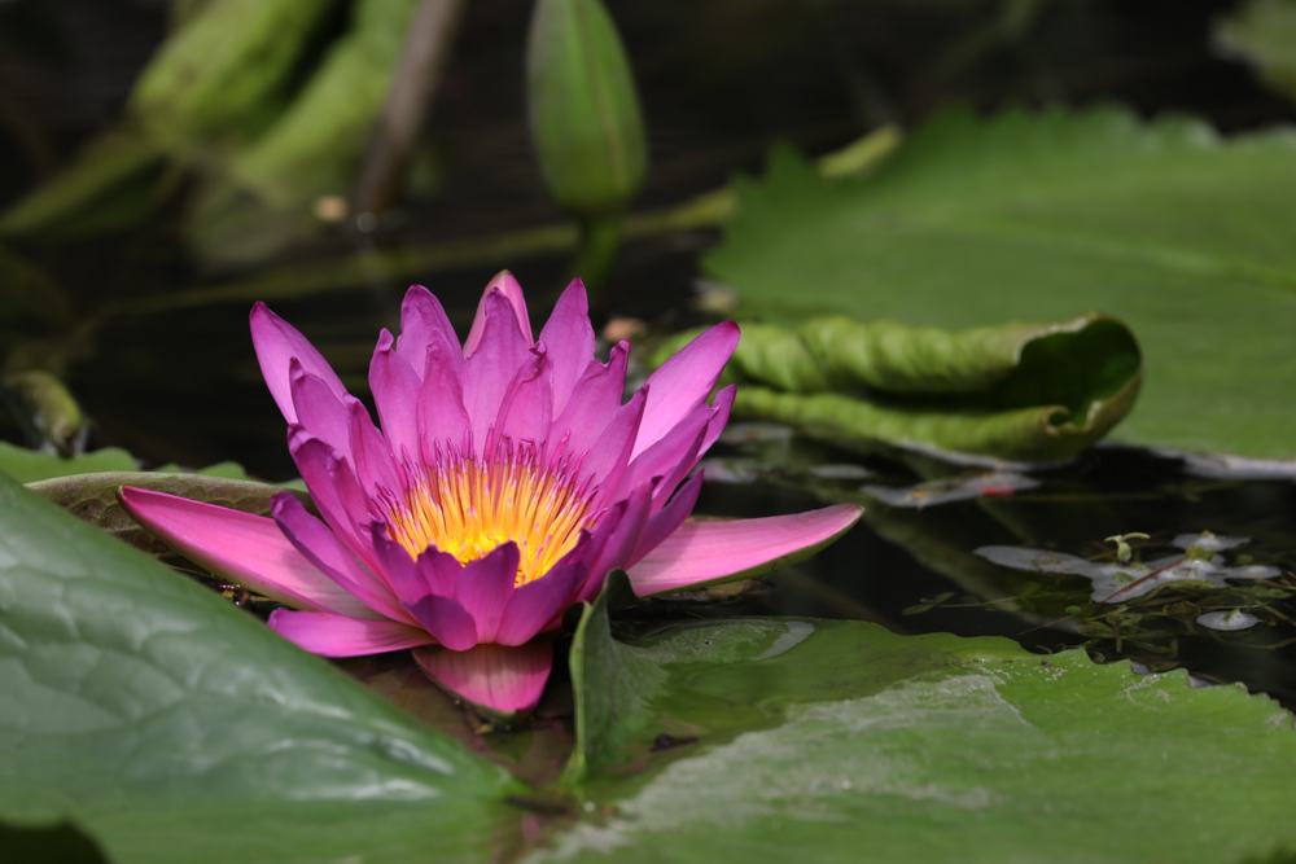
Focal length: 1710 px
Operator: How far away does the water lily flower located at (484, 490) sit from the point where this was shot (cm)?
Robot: Approximately 28.0 centimetres
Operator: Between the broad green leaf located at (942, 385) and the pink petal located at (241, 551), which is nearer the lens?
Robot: The pink petal
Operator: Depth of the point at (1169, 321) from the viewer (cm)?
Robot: Approximately 43.9 centimetres
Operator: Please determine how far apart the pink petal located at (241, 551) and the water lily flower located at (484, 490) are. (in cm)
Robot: Approximately 4.1 centimetres
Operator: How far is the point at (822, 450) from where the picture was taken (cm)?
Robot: Approximately 39.9 centimetres
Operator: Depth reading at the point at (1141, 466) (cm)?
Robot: Approximately 37.8 centimetres
